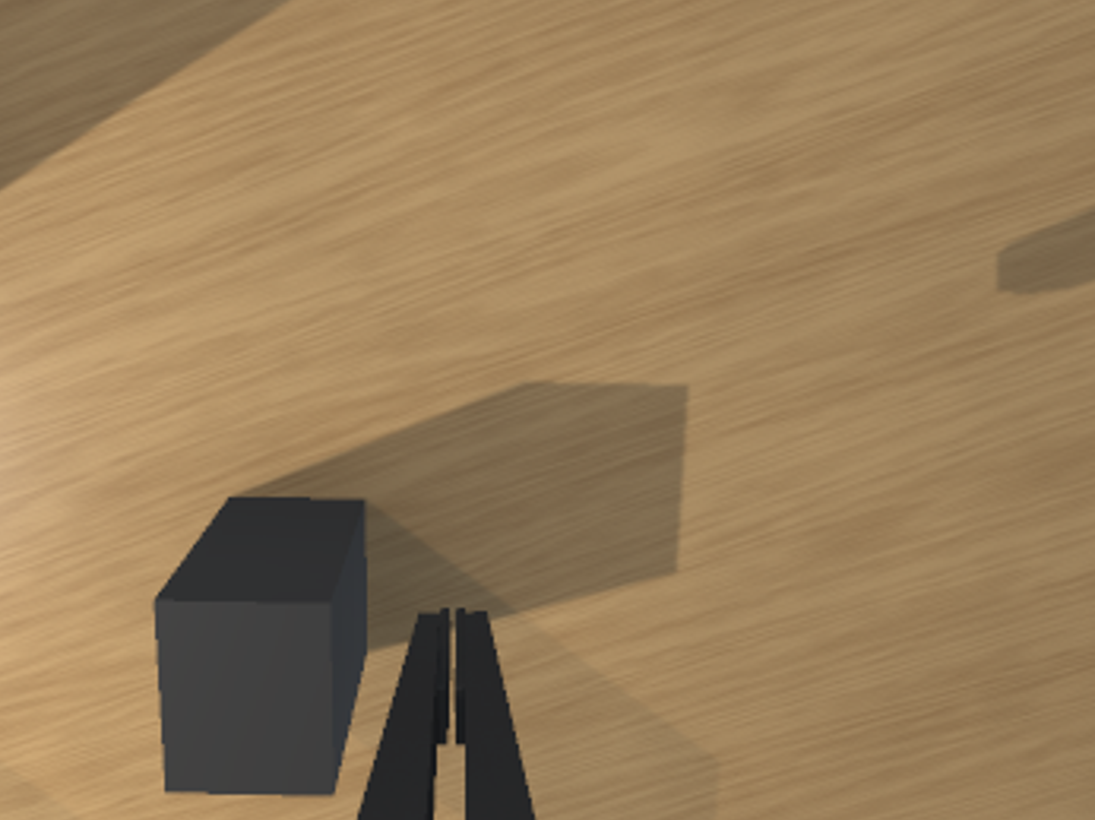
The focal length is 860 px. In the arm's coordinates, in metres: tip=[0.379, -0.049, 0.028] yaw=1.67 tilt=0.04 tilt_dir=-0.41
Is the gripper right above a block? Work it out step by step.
Block: pixel (264, 647)
Spot straight below the gripper: (464, 468)
Offset right in the picture: about -0.039 m
Offset up in the picture: about -0.018 m
Picture right, in the arm's axes = (cos(yaw), sin(yaw)) = (cos(1.67), sin(1.67)) = (-0.099, 0.995)
Picture up, in the arm's axes = (-sin(yaw), cos(yaw)) = (-0.995, -0.099)
Move = offset right * picture right + offset up * picture up = -0.039 * (-0.099, 0.995) + (-0.018) * (-0.995, -0.099) = (0.022, -0.037) m
Target = tip + move = (0.379, -0.049) + (0.022, -0.037) = (0.401, -0.086) m
Length of the move = sqrt(0.022^2 + (-0.037)^2) = 0.043 m
Lined up (within 0.02 m)? 0.043 >= 0.02, so no
